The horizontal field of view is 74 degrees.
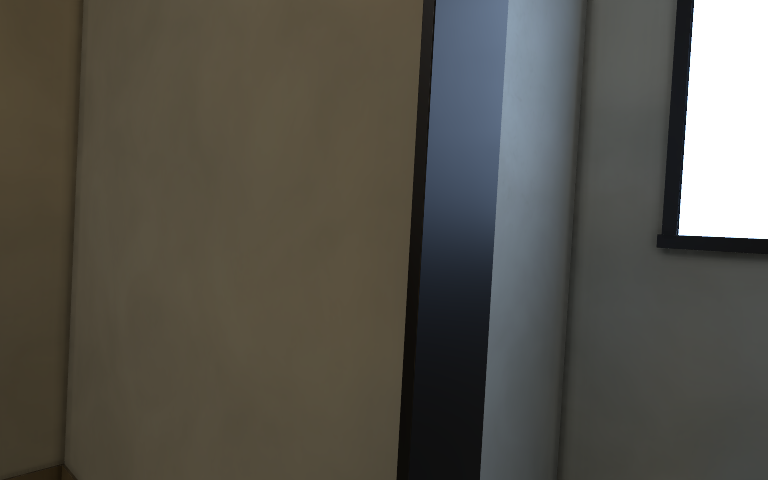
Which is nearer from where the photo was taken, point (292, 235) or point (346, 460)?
point (346, 460)

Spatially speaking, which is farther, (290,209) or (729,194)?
(729,194)

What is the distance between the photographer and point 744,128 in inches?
54.50

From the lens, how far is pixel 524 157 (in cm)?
144.6

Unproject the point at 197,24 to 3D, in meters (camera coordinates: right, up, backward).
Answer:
(-0.434, 0.502, -1.181)

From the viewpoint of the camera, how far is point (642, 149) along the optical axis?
61.73 inches

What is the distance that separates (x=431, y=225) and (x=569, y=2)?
4.338 feet

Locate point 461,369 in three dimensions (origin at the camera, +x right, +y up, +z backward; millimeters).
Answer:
(107, -178, -699)

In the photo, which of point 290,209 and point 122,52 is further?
point 122,52

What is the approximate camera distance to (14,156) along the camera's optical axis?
5.395 ft

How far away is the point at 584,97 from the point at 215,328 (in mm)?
1368

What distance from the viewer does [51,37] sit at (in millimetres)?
1700

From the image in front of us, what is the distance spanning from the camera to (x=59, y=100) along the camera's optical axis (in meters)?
1.727

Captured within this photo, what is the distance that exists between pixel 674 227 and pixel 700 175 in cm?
16.2

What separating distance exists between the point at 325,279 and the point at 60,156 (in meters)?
1.391

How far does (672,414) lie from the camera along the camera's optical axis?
149.6cm

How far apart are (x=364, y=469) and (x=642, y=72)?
1.443 metres

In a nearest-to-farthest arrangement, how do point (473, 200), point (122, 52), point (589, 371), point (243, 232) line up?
point (473, 200) < point (243, 232) < point (122, 52) < point (589, 371)

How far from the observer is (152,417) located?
1.303m

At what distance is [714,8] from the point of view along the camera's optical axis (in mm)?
1438

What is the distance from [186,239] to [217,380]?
34.0cm

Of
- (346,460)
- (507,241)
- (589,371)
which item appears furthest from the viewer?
(589,371)

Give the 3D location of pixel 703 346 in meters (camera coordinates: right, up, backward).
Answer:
(0.910, -0.303, -1.446)
